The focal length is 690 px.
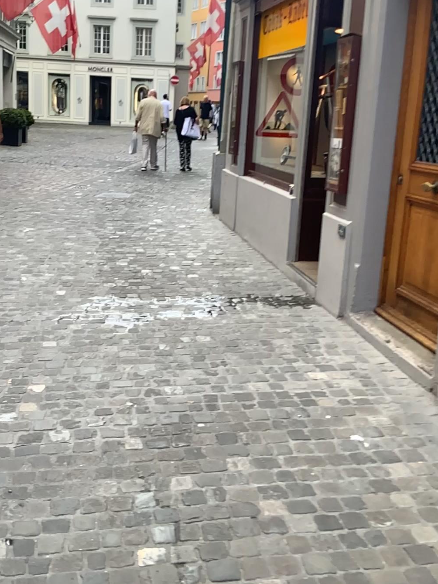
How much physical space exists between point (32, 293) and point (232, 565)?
3.11 metres

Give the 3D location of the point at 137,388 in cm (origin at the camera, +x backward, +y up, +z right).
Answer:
(-351, -48, -41)

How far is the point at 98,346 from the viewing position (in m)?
4.03

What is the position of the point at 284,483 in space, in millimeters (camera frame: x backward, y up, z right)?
(-2699, -725, 247)

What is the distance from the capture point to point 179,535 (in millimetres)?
2369

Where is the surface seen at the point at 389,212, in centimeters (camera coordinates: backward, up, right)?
(-446, 51, 108)

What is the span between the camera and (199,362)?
387cm

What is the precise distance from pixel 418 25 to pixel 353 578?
10.5 feet

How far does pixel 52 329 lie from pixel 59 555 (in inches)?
85.1

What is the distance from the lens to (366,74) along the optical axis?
4.31 metres

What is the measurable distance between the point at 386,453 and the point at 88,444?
124 centimetres

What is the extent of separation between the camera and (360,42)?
14.5 feet

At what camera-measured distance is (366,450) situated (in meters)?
2.97

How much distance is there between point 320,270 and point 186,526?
9.03ft

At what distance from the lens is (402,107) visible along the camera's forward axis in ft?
14.0

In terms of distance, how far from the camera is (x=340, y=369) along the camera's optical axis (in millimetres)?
3827

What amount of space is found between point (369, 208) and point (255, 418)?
1842mm

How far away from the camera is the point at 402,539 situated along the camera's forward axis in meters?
2.41
